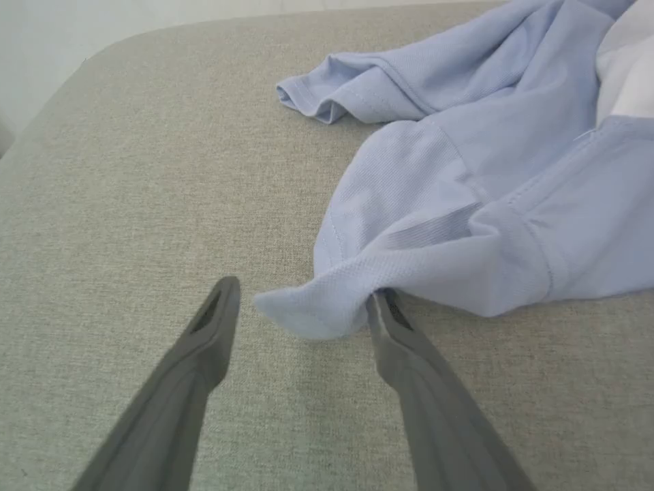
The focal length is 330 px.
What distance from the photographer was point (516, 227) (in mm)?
132

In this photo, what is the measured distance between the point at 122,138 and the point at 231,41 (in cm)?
15.2

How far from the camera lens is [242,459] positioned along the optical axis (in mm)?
135

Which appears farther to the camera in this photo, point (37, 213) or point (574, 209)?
point (37, 213)

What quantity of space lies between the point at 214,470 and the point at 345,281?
0.103m

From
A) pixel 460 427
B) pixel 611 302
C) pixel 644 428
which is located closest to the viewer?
pixel 460 427

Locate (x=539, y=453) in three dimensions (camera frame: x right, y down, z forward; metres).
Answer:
(0.083, 0.081, 0.127)

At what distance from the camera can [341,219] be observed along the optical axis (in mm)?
163

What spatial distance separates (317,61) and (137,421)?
285 millimetres

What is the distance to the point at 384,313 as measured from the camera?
0.091 meters

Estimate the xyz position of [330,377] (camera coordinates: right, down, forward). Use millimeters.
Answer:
(1, 58, 145)

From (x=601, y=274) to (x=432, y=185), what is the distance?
0.268ft

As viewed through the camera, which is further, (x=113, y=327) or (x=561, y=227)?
(x=113, y=327)

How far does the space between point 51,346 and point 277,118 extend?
0.192 m

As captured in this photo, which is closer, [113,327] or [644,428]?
[644,428]

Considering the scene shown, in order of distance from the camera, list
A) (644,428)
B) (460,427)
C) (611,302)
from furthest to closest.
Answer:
1. (611,302)
2. (644,428)
3. (460,427)

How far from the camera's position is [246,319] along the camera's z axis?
0.160m

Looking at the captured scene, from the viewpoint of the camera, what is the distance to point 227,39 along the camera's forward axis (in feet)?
1.092

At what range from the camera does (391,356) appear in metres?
0.084

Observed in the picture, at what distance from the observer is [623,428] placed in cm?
12.7

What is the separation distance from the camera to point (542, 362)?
13.9 cm

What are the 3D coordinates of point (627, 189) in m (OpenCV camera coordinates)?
(0.125, -0.023, 0.139)

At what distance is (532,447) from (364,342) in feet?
0.250
